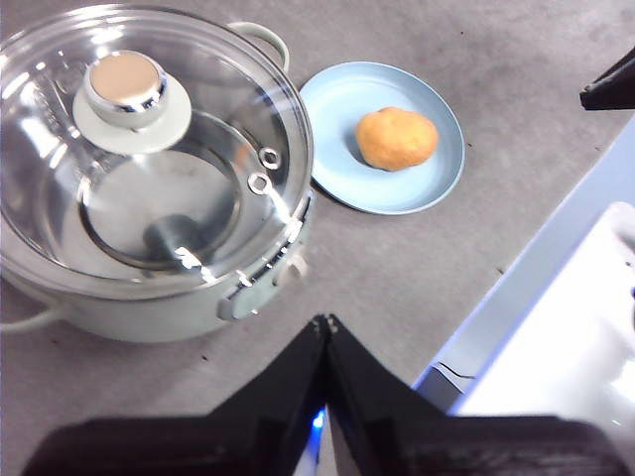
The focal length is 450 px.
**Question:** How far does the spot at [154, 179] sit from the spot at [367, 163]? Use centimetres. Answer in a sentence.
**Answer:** The direct distance between the spot at [367, 163] and the spot at [154, 179] works out to 22.5 centimetres.

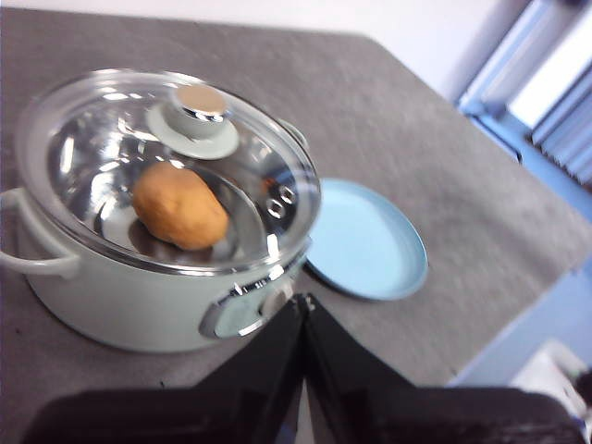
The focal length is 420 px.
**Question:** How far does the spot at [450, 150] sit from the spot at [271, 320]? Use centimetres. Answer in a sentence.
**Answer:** The direct distance between the spot at [271, 320] and the spot at [450, 150] works out to 84.6 centimetres.

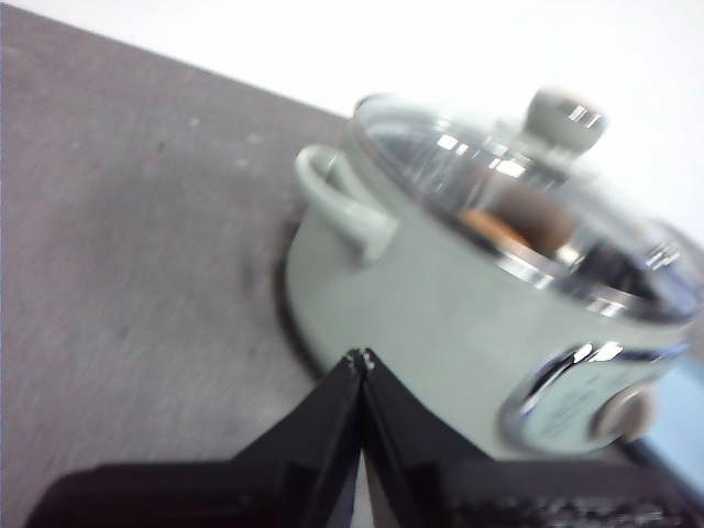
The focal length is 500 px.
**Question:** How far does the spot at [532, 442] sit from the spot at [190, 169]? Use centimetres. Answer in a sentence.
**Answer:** The direct distance between the spot at [190, 169] and the spot at [532, 442] works out to 36.5 centimetres.

